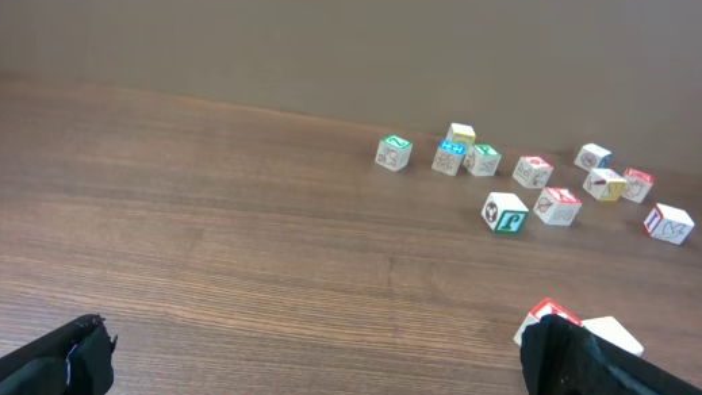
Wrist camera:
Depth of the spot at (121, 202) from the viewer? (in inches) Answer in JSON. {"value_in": 15.1}
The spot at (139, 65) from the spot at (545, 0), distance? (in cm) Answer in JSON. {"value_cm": 53.4}
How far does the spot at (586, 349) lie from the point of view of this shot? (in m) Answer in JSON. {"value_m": 0.080}
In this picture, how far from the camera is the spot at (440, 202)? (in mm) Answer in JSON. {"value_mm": 488}
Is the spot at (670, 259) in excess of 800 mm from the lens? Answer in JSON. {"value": false}
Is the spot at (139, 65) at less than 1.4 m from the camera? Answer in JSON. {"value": true}
